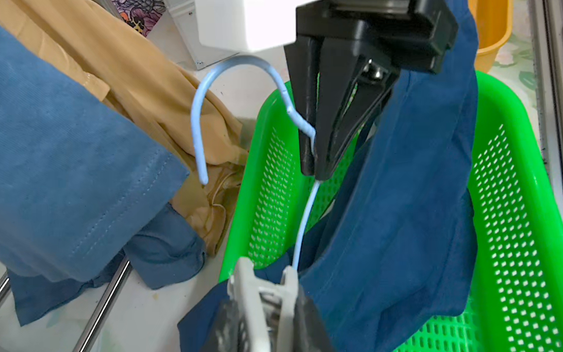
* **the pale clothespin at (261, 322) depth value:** 0.09 m
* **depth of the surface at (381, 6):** 0.16 m
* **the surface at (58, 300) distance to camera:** 0.45 m
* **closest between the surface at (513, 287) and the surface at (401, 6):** The surface at (401, 6)
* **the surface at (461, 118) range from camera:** 0.35 m
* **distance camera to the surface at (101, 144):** 0.15 m
